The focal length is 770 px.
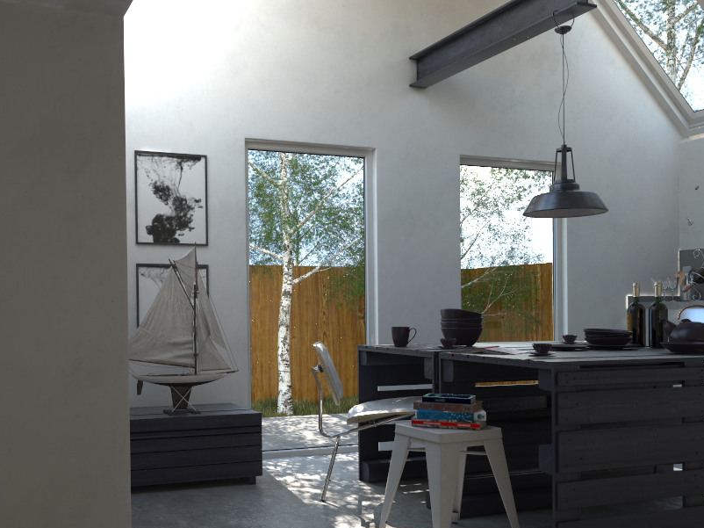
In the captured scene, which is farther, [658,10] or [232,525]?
[658,10]

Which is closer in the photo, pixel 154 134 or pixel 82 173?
pixel 82 173

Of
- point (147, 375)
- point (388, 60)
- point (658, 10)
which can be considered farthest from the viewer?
point (658, 10)

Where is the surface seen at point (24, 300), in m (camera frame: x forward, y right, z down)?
(2.68, -1.20, 0.13)

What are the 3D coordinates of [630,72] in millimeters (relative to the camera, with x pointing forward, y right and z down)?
(6688, 2206, -1514)

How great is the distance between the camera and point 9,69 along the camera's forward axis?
8.88 feet

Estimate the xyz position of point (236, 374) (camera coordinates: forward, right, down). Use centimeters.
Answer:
(493, -76, 72)

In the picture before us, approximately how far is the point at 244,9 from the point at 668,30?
331cm

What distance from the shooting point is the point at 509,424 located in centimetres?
387

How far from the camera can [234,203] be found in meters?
5.00

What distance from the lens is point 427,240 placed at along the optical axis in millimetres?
5692

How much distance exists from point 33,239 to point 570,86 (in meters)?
4.81

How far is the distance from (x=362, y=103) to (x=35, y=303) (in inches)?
130

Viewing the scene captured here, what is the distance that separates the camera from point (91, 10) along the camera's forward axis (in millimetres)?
2846

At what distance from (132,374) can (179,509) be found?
1.18 meters

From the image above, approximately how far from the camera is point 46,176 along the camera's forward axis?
108 inches

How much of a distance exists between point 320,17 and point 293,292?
1.88 m

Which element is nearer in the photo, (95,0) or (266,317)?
(95,0)

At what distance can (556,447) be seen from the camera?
3.13 m

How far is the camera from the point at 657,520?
3340mm

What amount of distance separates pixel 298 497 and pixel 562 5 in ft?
9.92

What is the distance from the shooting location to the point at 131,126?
470 cm

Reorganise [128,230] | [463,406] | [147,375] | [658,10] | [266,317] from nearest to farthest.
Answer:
1. [463,406]
2. [147,375]
3. [128,230]
4. [266,317]
5. [658,10]
